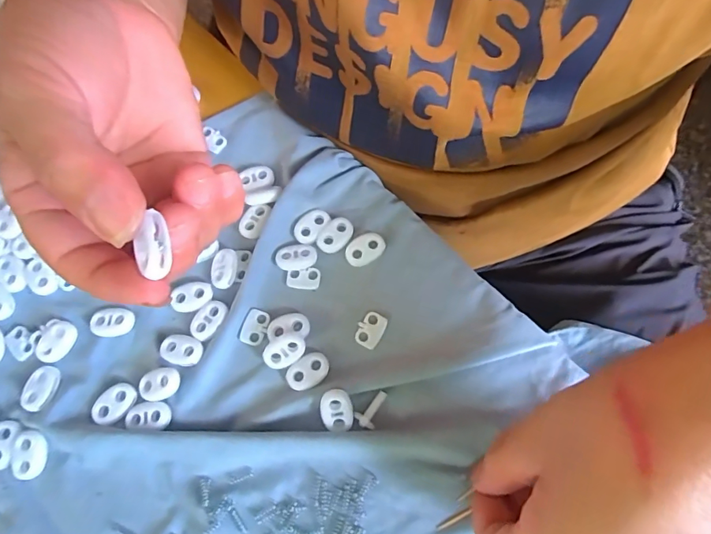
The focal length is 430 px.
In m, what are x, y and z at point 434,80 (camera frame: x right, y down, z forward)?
(0.034, -0.080, 0.186)

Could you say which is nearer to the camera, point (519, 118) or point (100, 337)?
point (519, 118)

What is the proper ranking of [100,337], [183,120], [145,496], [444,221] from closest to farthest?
[183,120] < [145,496] < [100,337] < [444,221]

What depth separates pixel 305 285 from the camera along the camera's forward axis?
0.777 ft

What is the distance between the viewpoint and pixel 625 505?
0.121 m

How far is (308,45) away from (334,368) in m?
0.158

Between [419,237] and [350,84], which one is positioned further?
[419,237]

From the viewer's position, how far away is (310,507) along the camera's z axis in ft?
0.665

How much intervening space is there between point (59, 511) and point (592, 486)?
0.231 meters

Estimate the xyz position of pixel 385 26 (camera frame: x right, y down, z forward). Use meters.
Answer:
(0.012, -0.097, 0.175)

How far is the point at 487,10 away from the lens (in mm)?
169

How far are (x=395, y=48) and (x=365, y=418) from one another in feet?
0.551

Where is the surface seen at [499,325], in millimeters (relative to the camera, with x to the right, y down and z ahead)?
(75, 30, 225)

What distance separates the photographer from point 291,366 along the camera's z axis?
0.719 feet

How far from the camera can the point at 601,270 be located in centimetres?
31.2

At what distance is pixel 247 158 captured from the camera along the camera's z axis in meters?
0.264

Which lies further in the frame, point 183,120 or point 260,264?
point 260,264

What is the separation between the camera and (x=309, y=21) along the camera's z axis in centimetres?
19.2

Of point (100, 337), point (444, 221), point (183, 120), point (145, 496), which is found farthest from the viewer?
point (444, 221)

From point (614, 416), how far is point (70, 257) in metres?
0.182

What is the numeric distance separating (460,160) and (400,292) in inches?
3.08

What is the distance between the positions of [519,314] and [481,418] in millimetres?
57

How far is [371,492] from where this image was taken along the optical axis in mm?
204
